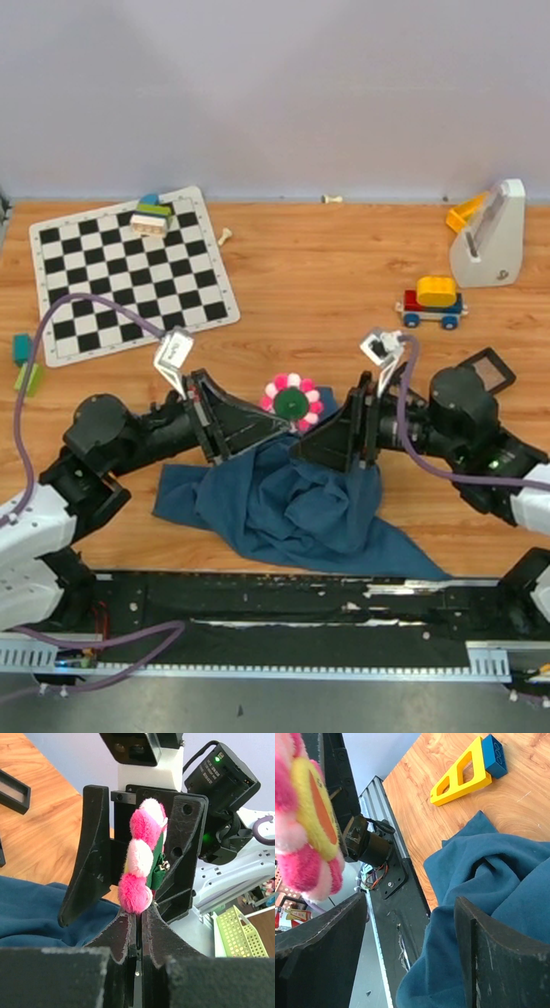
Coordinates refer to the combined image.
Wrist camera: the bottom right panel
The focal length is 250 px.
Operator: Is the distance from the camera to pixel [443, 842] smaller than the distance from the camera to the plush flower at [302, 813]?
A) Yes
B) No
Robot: B
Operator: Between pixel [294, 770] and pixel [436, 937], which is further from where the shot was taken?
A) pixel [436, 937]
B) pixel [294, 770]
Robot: A
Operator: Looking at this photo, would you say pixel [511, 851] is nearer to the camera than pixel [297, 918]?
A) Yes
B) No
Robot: A
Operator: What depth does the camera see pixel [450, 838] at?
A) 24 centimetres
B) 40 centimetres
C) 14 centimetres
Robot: B
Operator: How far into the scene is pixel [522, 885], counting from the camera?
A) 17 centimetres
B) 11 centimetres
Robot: A
